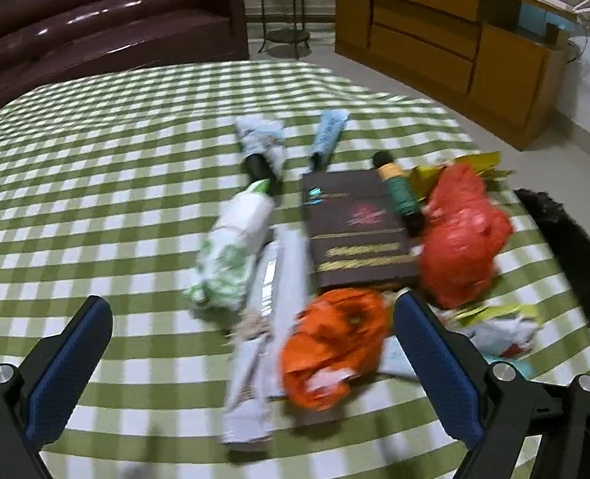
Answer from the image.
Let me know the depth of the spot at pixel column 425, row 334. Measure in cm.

9.4 cm

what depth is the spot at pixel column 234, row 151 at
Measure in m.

0.276 m

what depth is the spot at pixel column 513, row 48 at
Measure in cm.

105.8 cm

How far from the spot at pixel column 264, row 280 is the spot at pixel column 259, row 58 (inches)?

81.9 in

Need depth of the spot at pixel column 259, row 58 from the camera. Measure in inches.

75.7 in

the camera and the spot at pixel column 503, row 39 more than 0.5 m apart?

yes

